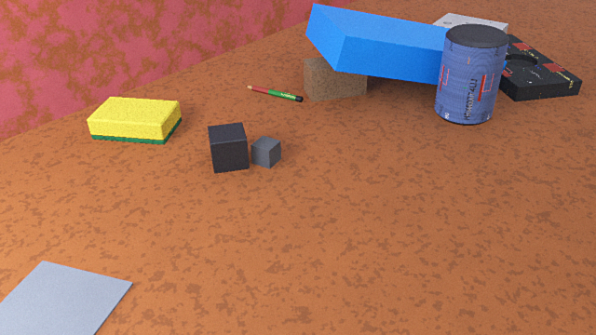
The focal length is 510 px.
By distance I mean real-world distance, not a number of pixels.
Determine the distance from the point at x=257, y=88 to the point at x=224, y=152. 0.202 m
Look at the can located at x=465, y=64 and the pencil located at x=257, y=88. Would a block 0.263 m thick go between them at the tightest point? No
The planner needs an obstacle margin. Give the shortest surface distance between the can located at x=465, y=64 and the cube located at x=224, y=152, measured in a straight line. 0.258 m
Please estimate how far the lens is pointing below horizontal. 35 degrees
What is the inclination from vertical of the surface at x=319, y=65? 88 degrees
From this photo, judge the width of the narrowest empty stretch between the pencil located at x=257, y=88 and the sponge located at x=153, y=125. 0.119 m
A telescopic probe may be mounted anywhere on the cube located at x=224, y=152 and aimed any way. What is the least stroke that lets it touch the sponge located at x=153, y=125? 0.065 m
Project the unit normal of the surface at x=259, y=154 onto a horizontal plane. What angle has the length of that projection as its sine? 90 degrees
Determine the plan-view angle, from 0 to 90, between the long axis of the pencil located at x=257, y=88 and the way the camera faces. 60 degrees
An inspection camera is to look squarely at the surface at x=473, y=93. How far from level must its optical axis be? 0 degrees
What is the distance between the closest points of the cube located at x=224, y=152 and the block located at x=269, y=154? 0.004 m
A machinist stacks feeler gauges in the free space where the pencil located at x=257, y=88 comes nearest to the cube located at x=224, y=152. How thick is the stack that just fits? 0.137 m
